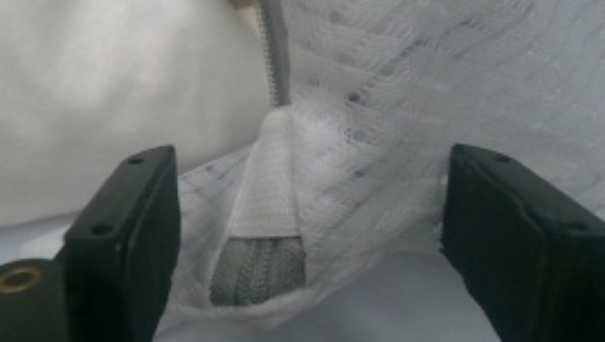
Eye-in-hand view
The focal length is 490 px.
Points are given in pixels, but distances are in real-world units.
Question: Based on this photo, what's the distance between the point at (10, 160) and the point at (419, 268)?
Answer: 142 millimeters.

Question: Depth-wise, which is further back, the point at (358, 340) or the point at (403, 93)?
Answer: The point at (358, 340).

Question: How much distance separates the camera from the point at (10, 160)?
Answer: 165 millimeters.

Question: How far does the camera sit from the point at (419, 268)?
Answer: 149 millimeters.

